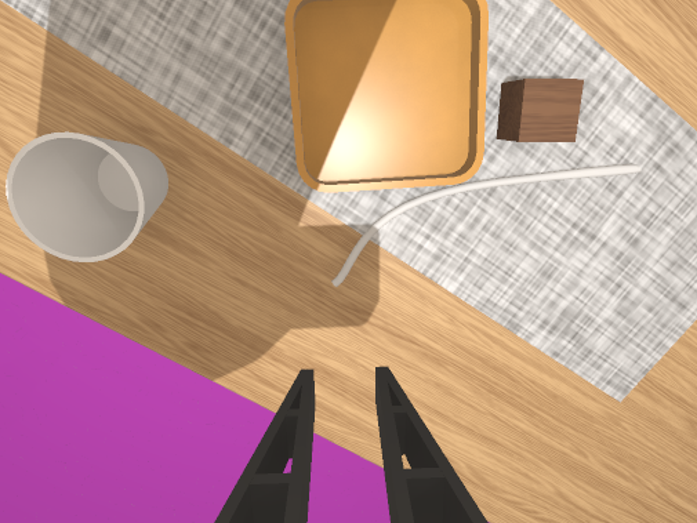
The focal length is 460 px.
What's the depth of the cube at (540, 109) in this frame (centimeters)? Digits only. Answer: 30.8
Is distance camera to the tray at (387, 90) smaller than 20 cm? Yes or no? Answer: No
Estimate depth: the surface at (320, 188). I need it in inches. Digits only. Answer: 13.1
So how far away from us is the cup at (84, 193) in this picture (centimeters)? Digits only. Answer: 32.0
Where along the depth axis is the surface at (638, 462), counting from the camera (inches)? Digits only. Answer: 18.0
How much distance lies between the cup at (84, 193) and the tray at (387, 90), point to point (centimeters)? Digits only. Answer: 22.3
